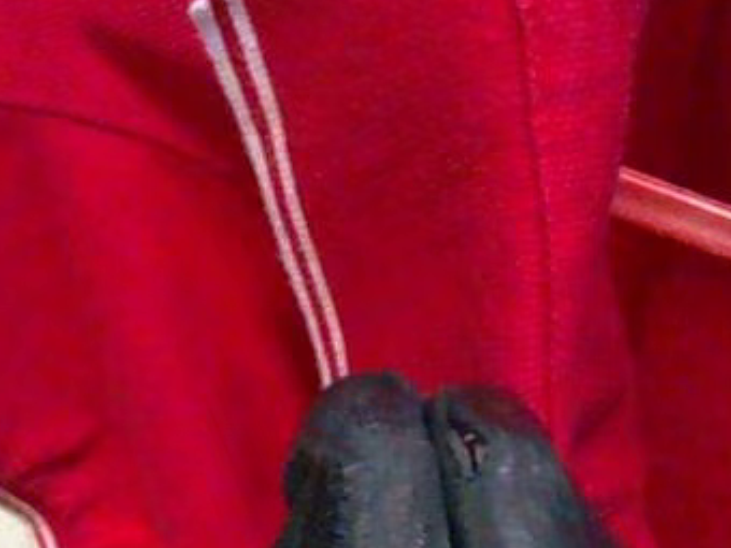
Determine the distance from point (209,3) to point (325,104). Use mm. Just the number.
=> 20
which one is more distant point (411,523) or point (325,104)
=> point (325,104)
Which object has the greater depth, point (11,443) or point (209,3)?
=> point (11,443)
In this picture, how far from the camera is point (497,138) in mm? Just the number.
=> 99
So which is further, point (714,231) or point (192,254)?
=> point (192,254)
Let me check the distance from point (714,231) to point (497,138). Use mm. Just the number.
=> 34
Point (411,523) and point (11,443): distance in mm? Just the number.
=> 164
